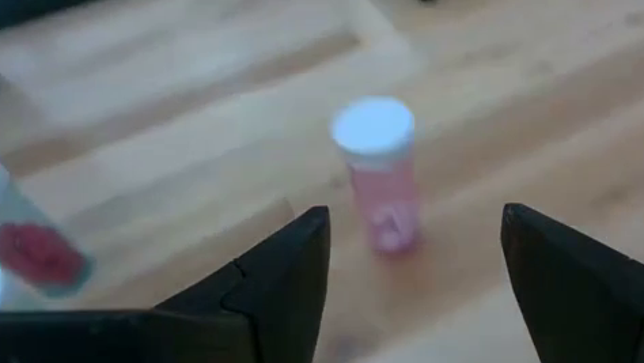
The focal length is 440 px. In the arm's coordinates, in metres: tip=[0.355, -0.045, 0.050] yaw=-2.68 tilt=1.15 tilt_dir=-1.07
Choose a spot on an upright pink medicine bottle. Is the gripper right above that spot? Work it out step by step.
Upright pink medicine bottle: at (378, 176)
Going straight down, the gripper lands at: (419, 331)
Gap right in the picture: about -0.010 m
Gap up in the picture: about 0.029 m
Picture right, in the arm's axes = (cos(yaw), sin(yaw)) = (cos(-2.68), sin(-2.68)) = (-0.895, -0.445)
Picture up, in the arm's axes = (-sin(yaw), cos(yaw)) = (0.445, -0.895)
Move = gap right * picture right + gap up * picture up = -0.010 * (-0.895, -0.445) + 0.029 * (0.445, -0.895) = (0.022, -0.022) m
Goal = tip + move = (0.355, -0.045) + (0.022, -0.022) = (0.377, -0.067) m
Length of the move = sqrt(0.022^2 + (-0.022)^2) = 0.031 m
Lined up (within 0.02 m)? 0.031 >= 0.02, so no
